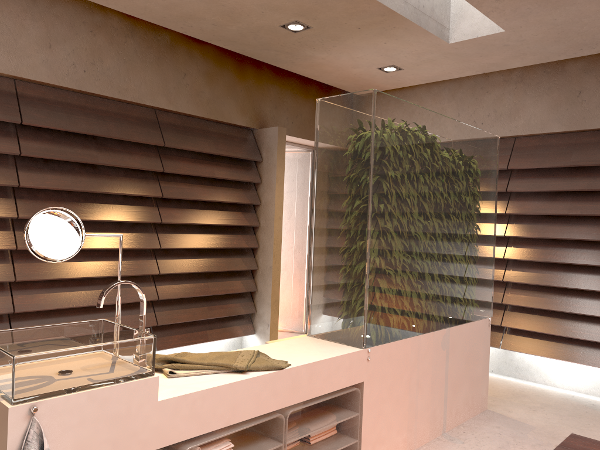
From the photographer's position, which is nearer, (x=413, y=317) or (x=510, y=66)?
(x=413, y=317)

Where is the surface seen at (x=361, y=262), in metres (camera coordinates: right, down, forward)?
(0.29, 0.17, 2.40)

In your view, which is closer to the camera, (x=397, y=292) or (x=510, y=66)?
(x=397, y=292)

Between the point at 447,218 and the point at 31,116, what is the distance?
2563mm

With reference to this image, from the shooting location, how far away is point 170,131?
3931mm

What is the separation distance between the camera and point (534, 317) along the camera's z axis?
4241 mm

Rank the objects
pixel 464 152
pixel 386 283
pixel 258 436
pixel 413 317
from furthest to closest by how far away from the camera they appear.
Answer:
pixel 464 152, pixel 413 317, pixel 386 283, pixel 258 436

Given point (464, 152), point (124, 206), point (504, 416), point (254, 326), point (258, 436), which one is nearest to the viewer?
point (258, 436)

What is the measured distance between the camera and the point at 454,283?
303 centimetres

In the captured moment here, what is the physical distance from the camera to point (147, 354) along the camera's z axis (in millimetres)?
1580

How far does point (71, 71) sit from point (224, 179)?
1381 mm

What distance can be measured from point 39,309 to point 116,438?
2022mm

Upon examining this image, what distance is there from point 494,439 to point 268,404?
166cm

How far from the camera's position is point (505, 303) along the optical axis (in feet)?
14.3

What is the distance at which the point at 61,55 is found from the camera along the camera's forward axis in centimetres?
334

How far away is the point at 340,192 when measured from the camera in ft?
8.21

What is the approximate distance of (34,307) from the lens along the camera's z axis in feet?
10.5

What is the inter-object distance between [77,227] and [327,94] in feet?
12.8

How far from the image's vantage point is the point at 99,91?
11.6ft

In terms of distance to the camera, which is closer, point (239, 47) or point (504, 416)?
point (504, 416)

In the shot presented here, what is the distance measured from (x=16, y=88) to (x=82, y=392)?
247 centimetres

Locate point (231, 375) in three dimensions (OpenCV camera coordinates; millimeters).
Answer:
(-250, 551, 1906)

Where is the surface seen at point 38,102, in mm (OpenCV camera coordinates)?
(-1638, -765, 3253)
